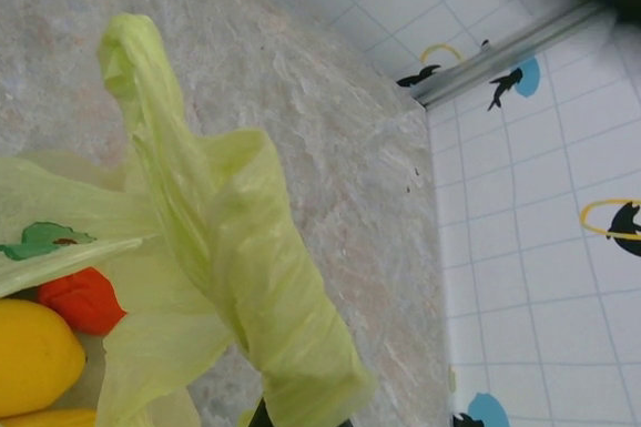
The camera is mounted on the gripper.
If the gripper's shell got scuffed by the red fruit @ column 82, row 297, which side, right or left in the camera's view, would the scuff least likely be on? right
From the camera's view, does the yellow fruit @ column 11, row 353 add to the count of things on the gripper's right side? no
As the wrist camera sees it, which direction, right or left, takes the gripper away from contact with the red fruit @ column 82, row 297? right
